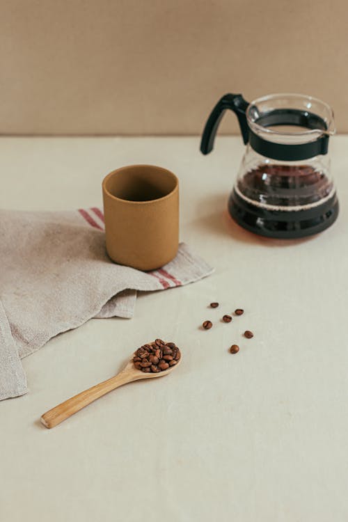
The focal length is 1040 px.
Measure the beige ceramic cup near (141, 216) for me, longest side. Round it.
=> Based on the photo, the length of the beige ceramic cup near (141, 216) is estimated at 10 centimeters.
How far off is the glass coffee carafe near (280, 163) from whoever took this picture? Round it.
=> The distance between the lens and the glass coffee carafe near (280, 163) is 109 centimeters.
How wide does the beige ceramic cup near (141, 216) measure? Round it.
=> From the image, the width of the beige ceramic cup near (141, 216) is estimated at 7 centimeters.
What would you say the width of the glass coffee carafe near (280, 163) is? Round it.
=> The glass coffee carafe near (280, 163) measures 13 centimeters across.
i need the depth for the wooden spoon near (97, 393)
Round it.
=> Seen from the camera, the wooden spoon near (97, 393) lies at a depth of 89 centimeters.
